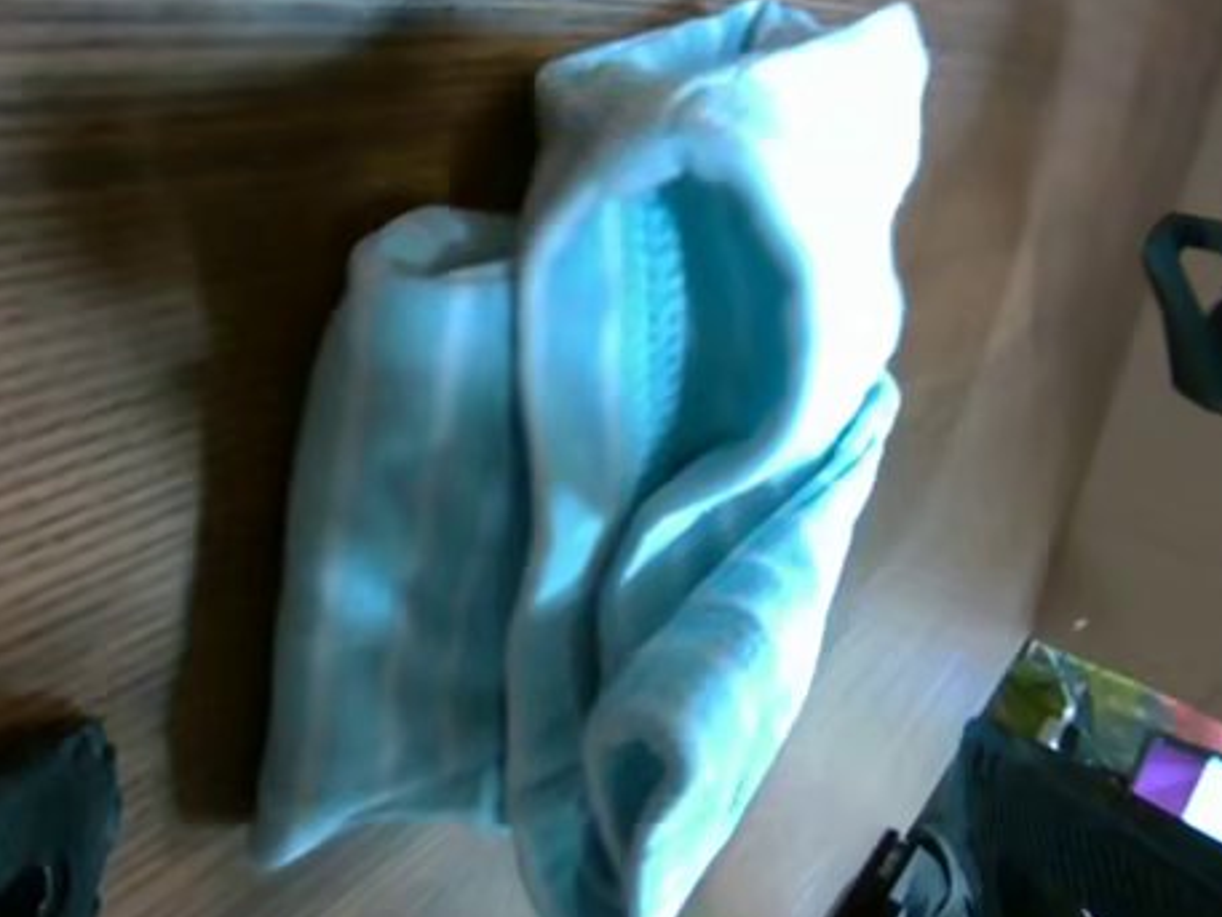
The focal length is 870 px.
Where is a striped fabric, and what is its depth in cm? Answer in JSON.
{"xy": [602, 397], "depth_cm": 9.5}
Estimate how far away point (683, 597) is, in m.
0.110
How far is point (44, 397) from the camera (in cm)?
8.2
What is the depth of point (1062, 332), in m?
0.447
